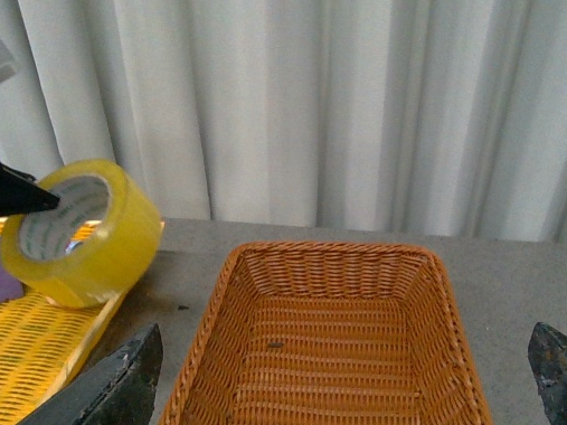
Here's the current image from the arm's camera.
Between point x=418, y=352 and point x=475, y=406, the one that lies farther from the camera is point x=418, y=352.
Along the camera's viewing axis, point x=234, y=107 is 64.2 centimetres out.
The depth of point x=375, y=357 is 44.0 centimetres.
Comparing point x=561, y=197 and point x=169, y=411, the smaller distance from the camera belongs to point x=169, y=411.
Point x=265, y=71 has a depth from the camera of 59.6 centimetres.
The real-world distance between point x=375, y=357 and point x=475, y=406 is approximately 12.9 centimetres.
